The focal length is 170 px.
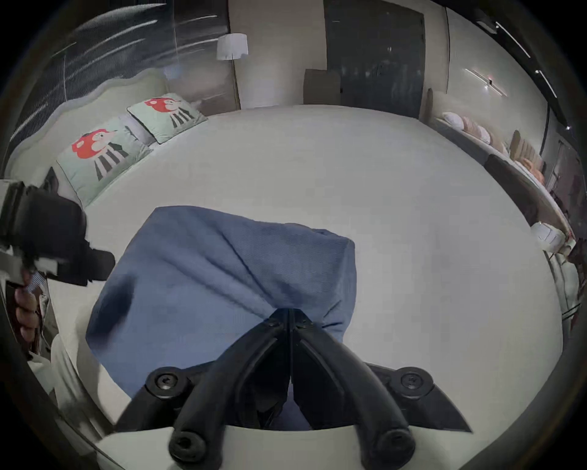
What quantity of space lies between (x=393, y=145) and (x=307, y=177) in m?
0.31

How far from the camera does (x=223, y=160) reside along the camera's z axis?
1.084 feet

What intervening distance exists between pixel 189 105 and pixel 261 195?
1178 millimetres

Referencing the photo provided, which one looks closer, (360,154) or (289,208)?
(289,208)

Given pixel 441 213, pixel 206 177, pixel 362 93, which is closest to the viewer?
pixel 441 213

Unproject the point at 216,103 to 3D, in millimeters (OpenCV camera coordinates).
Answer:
(-994, -1714, 1673)

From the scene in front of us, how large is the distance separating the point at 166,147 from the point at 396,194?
852 mm

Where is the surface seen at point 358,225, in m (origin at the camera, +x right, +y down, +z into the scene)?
(0.071, -0.011, 0.180)

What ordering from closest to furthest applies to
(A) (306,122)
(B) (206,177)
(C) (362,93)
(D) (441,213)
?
(D) (441,213) < (B) (206,177) < (A) (306,122) < (C) (362,93)

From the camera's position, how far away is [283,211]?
202 mm

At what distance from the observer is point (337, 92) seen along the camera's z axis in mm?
1281

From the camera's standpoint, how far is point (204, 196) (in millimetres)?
240

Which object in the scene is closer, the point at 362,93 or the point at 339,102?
the point at 339,102

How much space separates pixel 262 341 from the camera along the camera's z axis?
0.07 m

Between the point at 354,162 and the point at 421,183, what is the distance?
127 mm

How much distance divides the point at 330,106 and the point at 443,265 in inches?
43.39

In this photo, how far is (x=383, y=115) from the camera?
738mm

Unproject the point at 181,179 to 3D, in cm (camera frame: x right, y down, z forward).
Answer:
(-23.1, -11.6, 29.7)

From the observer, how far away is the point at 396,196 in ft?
0.70

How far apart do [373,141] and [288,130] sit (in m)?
0.24

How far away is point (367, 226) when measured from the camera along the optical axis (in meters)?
0.18

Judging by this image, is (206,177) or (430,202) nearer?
(430,202)

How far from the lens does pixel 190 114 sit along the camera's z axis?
79.0 cm
